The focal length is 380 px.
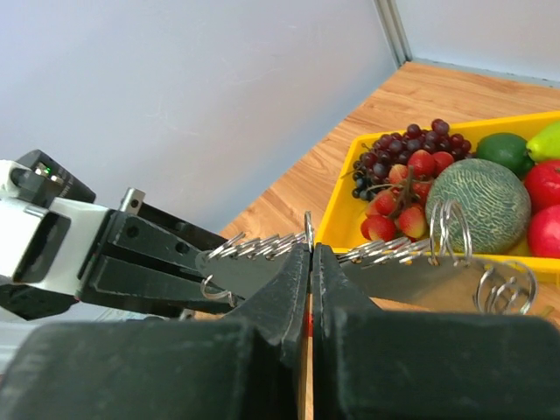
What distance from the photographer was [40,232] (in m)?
0.210

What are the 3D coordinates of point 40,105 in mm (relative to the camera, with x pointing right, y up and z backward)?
(-371, 163, -613)

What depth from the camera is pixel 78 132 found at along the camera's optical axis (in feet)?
2.136

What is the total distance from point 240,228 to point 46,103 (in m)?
0.385

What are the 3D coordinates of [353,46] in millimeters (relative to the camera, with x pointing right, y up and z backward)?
(166, 364, -822)

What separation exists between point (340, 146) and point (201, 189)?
0.992 feet

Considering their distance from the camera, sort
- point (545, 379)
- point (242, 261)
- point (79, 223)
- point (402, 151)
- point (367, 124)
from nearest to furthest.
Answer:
point (545, 379) → point (242, 261) → point (79, 223) → point (402, 151) → point (367, 124)

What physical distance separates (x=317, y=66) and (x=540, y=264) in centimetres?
59.7

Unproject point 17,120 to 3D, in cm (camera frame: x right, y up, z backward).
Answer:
(-40.1, 13.8, -60.8)

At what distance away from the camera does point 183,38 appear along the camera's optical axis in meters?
0.664

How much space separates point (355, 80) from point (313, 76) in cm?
11.8

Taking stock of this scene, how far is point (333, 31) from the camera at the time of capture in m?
0.784

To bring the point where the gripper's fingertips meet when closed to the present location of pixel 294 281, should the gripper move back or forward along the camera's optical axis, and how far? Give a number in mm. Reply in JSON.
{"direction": "back", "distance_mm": 48}

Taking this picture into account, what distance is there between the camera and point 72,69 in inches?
24.10

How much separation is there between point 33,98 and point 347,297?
67.8 centimetres

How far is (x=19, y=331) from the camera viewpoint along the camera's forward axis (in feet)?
1.465

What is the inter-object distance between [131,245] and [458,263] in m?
0.193

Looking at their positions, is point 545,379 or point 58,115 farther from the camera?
point 58,115

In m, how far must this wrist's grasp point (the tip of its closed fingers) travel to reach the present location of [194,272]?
0.126

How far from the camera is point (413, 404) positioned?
2.9 cm

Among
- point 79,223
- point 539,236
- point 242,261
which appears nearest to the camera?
point 242,261

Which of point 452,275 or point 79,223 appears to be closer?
point 452,275

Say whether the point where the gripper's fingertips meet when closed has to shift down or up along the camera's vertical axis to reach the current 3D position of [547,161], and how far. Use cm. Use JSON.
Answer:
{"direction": "up", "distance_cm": 7.7}

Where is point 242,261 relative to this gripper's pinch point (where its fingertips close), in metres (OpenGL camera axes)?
(-0.023, -0.006, -0.025)

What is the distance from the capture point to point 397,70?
0.843 meters

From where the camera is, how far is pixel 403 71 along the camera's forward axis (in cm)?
82.9

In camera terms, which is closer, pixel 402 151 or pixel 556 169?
pixel 556 169
